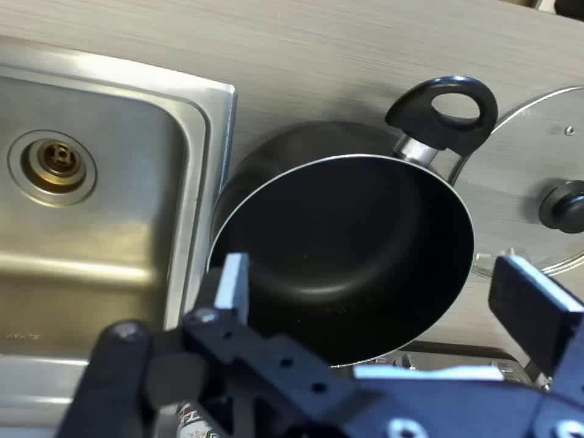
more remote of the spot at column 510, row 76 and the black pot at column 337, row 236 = The black pot at column 337, row 236.
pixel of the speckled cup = Not in view.
